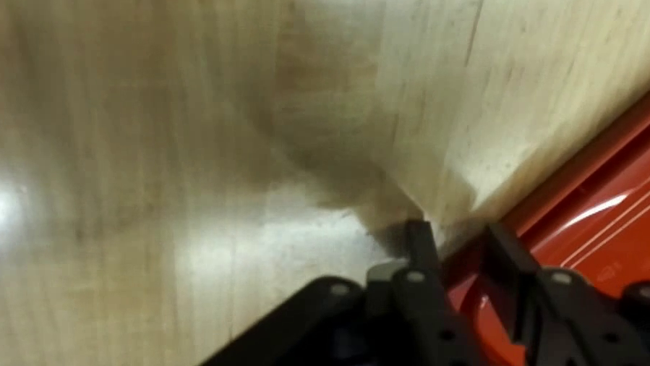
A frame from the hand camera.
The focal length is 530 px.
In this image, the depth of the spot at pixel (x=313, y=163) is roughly 15.1 centimetres.
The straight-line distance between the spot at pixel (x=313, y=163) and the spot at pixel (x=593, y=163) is 9.3 centimetres.
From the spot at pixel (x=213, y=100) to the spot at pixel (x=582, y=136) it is 11.9 centimetres.
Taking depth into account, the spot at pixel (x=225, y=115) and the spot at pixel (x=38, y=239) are 5.8 centimetres apart.
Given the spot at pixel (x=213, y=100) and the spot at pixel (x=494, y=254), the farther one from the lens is the spot at pixel (x=494, y=254).
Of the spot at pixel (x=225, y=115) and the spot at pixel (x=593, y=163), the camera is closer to the spot at pixel (x=225, y=115).
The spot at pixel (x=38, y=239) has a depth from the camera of 14.2 centimetres.
